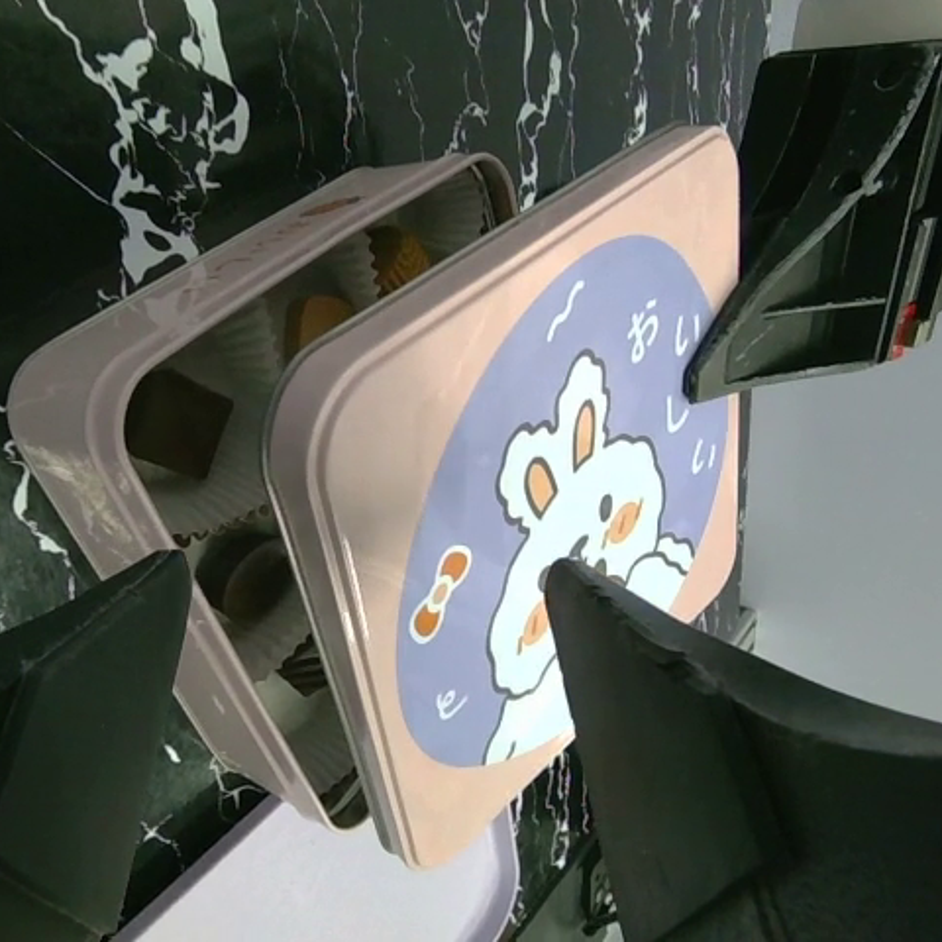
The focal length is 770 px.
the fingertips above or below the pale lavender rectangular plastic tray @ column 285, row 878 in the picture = above
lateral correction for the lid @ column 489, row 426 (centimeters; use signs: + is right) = 2.7
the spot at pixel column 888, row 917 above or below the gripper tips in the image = below
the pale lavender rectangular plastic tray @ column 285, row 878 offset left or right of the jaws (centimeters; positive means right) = -3.7
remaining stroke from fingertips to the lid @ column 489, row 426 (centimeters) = 4.2
